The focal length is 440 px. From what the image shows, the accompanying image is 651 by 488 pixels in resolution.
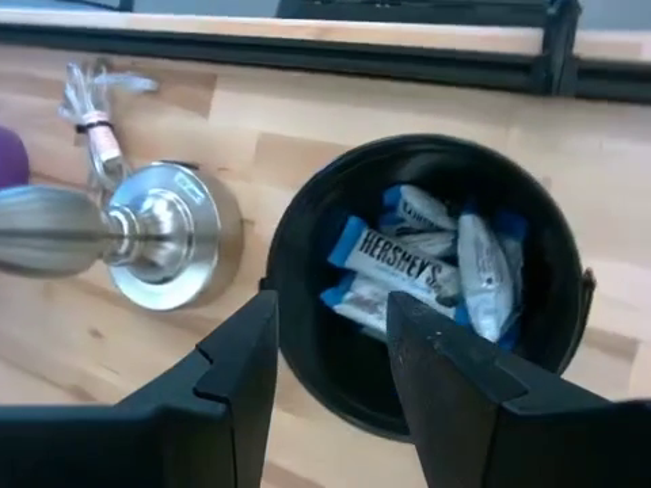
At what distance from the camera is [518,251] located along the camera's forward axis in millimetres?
250

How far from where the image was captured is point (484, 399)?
0.062 metres

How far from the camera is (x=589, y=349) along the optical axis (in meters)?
0.288

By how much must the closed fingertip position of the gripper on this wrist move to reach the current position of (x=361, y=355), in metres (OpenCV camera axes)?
(0.018, 0.055, 0.180)

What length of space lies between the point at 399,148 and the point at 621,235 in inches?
6.33

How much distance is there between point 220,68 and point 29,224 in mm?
216

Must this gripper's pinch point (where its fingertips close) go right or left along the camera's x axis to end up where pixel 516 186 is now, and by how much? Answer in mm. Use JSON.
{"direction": "right", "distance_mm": 88}

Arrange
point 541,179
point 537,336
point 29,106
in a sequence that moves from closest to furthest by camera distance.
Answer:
point 537,336, point 541,179, point 29,106

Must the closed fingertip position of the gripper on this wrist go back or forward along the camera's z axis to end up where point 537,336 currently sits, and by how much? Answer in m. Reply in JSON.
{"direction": "forward", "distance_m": 0.122}

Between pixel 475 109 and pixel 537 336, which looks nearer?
pixel 537 336

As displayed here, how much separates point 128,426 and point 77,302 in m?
0.473

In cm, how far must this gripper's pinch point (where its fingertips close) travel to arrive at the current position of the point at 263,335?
3.1

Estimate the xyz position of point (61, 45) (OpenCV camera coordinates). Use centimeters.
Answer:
(-28.1, -21.2, 45.1)

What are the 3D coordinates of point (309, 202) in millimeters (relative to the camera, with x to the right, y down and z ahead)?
(-9, -23, 250)

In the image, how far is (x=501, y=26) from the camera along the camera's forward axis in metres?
0.312

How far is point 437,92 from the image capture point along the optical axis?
1.057 feet

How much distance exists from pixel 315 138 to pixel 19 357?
0.408m

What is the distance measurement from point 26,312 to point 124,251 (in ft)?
0.801

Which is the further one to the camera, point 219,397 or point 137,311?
point 137,311

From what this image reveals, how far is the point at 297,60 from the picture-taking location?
0.348m

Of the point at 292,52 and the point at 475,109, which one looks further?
the point at 292,52

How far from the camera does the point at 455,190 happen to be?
271 millimetres

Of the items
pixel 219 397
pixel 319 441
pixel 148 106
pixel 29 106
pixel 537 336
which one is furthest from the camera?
pixel 29 106

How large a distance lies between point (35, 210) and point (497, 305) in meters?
0.269

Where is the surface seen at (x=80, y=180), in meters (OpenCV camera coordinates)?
(-0.253, -0.065, 0.442)

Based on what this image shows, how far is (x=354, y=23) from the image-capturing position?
13.44 inches

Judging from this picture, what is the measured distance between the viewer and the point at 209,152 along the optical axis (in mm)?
388
